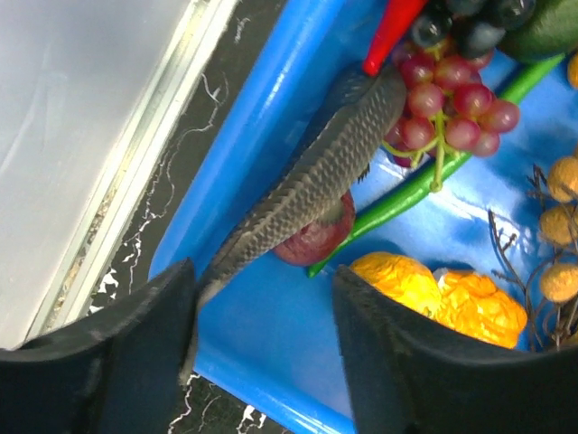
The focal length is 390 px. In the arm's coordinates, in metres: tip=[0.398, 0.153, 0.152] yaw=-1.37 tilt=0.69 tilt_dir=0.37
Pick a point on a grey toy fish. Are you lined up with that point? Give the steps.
Grey toy fish: pixel (315, 181)
Going straight down, the gripper lands at: (291, 209)
Offset right in the image ≈ 0.020 m
Offset up in the image ≈ 0.031 m
Image right, in the arm's axes = (cos(yaw), sin(yaw)) = (cos(-1.37), sin(-1.37)) = (0.199, -0.980)
Image up, in the arm's axes = (-sin(yaw), cos(yaw)) = (0.980, 0.199)
Move = offset right × image right + offset up × image up = 0.020 × (0.199, -0.980) + 0.031 × (0.980, 0.199) = (0.034, -0.013) m
Target = tip + move = (0.398, 0.153) + (0.034, -0.013) = (0.432, 0.140) m
Length of the move = √(0.034² + (-0.013)²) = 0.036 m
Lined up (within 0.02 m)? 0.036 ≥ 0.02, so no
